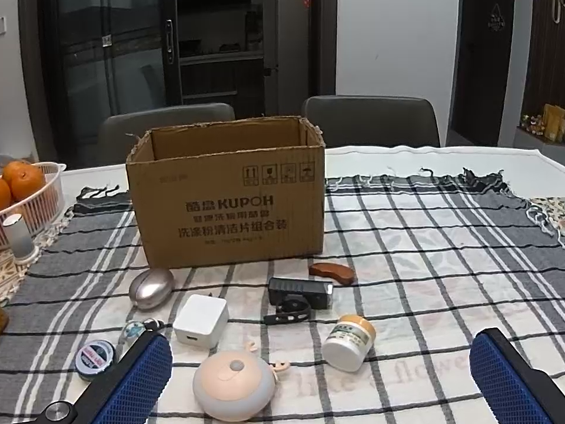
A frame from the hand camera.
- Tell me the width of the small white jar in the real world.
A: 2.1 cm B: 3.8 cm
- B
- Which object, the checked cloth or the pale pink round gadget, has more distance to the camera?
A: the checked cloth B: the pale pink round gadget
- A
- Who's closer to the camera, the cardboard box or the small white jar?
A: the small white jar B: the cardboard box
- A
